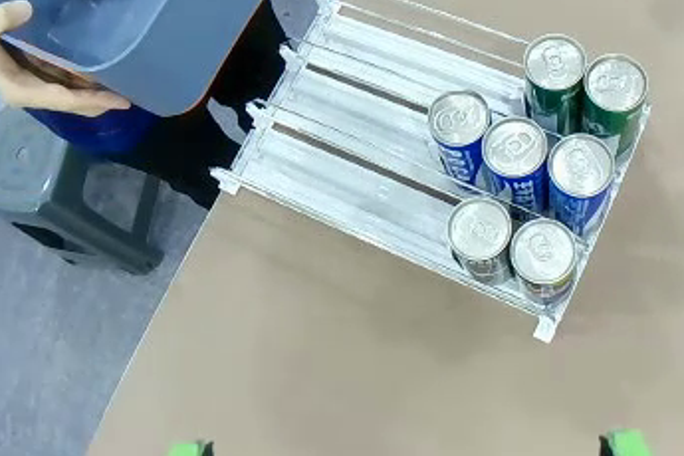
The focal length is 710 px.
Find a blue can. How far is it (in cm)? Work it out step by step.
Position in the image: (514, 151)
Opposite edges: (486, 164), (546, 164)
Apparent size = 546 - 486 = 60 px
Actual size ~ 4.6 cm
Distance from the camera = focal length * actual size / apparent size = 710 * 4.6 / 60 = 54.4 cm
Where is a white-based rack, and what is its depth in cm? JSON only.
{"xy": [338, 147], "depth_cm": 73.2}
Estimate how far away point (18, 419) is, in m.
1.681
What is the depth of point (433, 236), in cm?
68.9
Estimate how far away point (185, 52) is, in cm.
51.5
